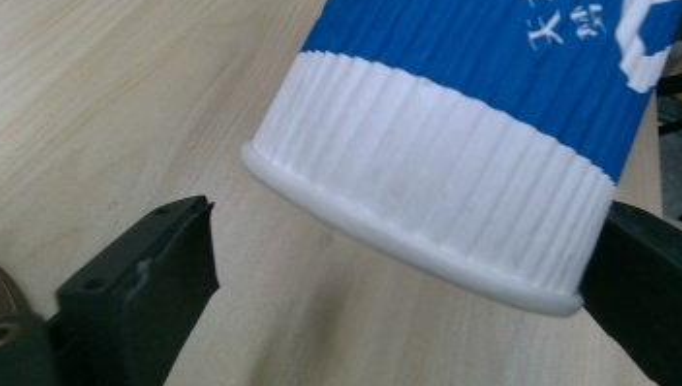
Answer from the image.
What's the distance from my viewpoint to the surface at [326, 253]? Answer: Roughly 171 mm.
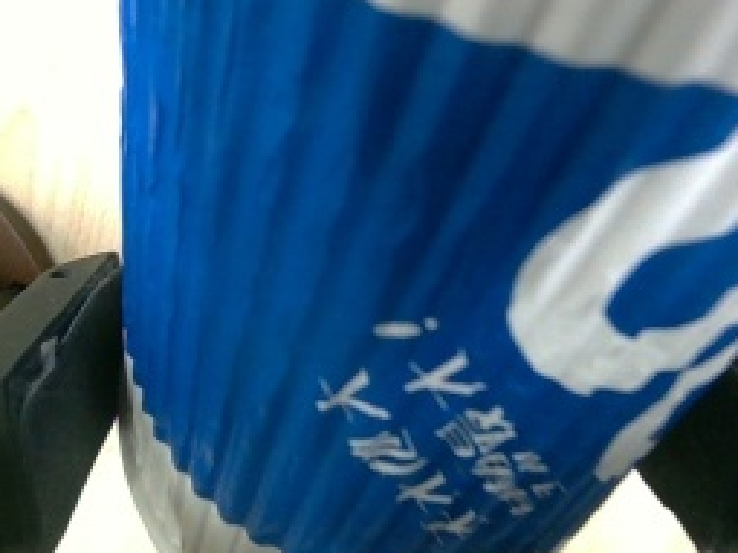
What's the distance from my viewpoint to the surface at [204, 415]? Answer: Roughly 65 mm.
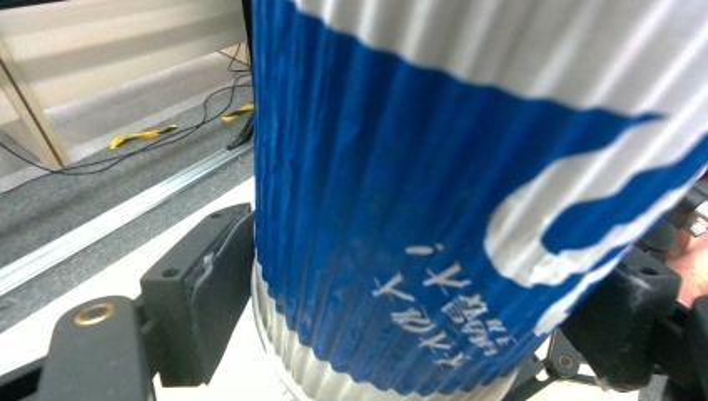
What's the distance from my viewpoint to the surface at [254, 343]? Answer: Roughly 413 mm.
